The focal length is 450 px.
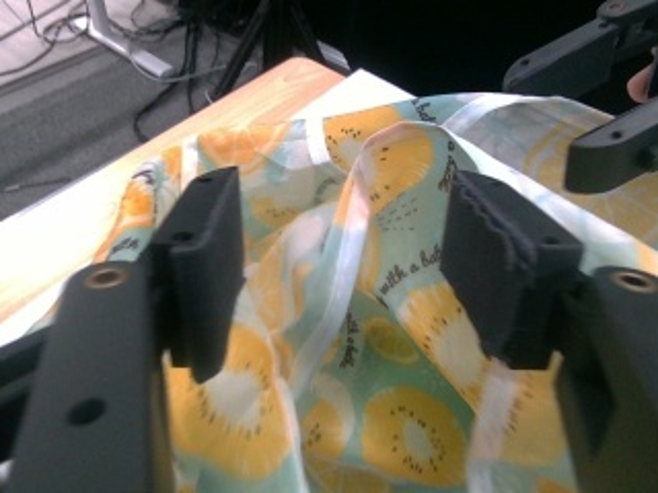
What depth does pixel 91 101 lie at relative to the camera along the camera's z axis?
146.5 centimetres

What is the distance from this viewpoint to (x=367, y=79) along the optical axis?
0.58 meters

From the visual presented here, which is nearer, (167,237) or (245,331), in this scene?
(167,237)

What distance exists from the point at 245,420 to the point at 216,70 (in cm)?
176.4

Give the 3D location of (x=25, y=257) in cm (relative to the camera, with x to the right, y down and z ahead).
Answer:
(-25.9, 1.0, 37.0)

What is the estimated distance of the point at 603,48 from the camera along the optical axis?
17.4 cm

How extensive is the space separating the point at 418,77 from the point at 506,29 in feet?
0.95

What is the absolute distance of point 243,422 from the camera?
0.12 meters

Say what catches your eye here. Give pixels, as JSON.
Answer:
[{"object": "bag", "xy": [362, 339]}]

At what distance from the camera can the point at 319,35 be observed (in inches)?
63.23

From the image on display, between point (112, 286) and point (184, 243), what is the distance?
0.050ft

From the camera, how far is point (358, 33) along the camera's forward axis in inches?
55.77

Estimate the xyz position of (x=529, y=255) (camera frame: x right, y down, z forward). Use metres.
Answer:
(0.035, 0.002, 0.080)

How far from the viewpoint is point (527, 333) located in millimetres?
86

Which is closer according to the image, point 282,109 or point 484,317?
point 484,317

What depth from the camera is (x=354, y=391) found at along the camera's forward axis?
196 mm

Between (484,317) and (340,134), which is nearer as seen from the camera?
(484,317)
